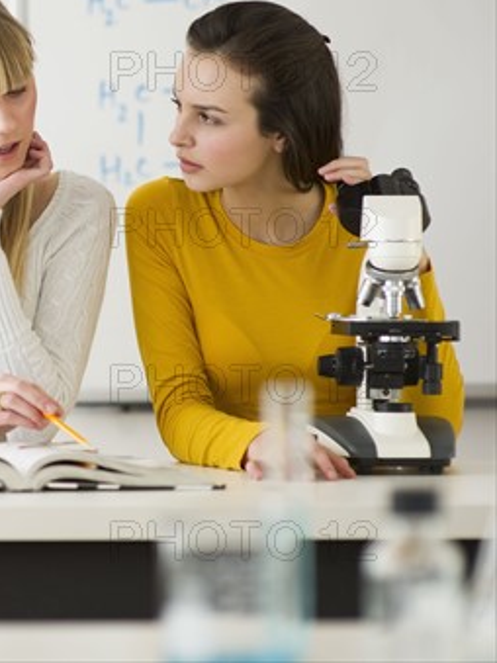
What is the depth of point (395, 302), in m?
2.714
